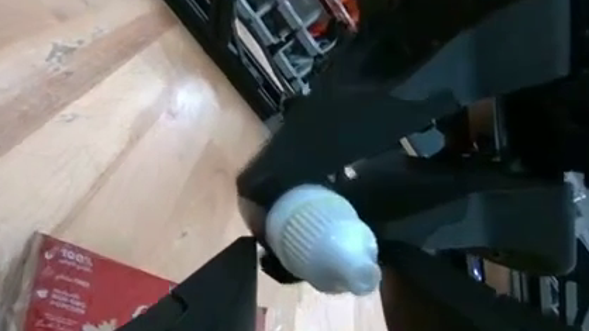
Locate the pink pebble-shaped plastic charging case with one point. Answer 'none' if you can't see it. none
